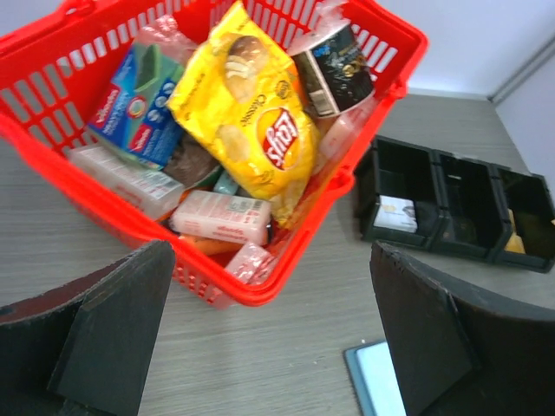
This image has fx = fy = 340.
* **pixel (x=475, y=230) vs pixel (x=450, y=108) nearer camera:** pixel (x=475, y=230)
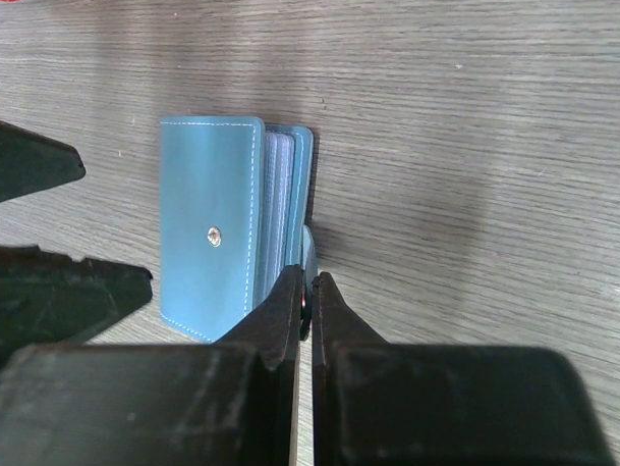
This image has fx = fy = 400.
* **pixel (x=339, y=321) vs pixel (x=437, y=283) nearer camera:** pixel (x=339, y=321)
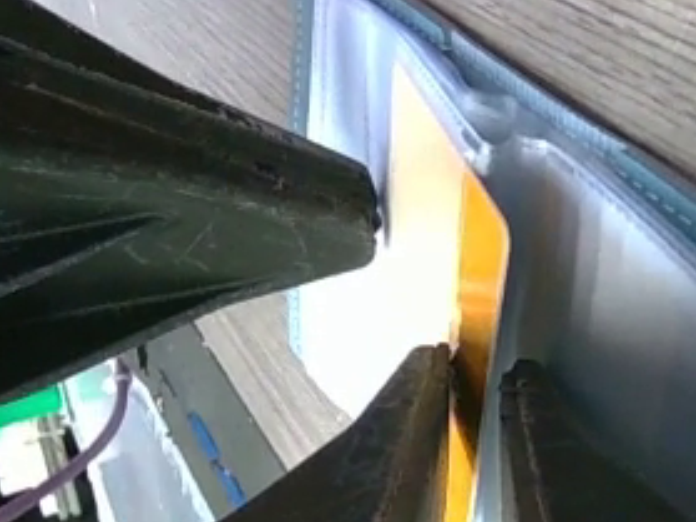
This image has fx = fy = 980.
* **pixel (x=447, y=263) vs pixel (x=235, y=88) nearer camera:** pixel (x=447, y=263)
